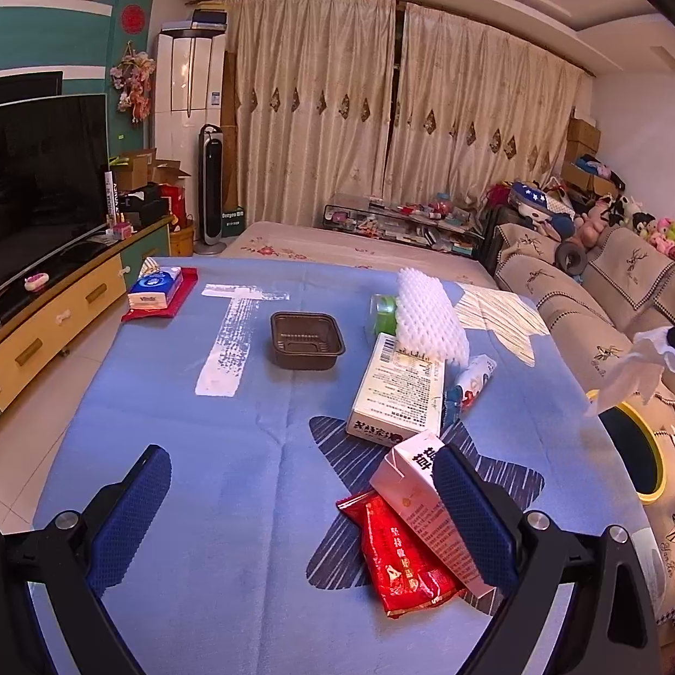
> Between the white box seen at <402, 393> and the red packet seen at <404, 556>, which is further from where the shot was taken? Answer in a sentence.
Between the red packet seen at <404, 556> and the white box seen at <402, 393>, the object deeper in the scene is the white box.
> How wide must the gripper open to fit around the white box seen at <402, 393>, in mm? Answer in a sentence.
The width of the white box seen at <402, 393> is 73 mm.
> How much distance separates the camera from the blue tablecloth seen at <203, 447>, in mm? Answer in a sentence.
From the lens, the blue tablecloth seen at <203, 447> is about 256 mm away.
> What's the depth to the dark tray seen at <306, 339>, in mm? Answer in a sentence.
Relative to the camera, the dark tray seen at <306, 339> sits at a depth of 368 mm.
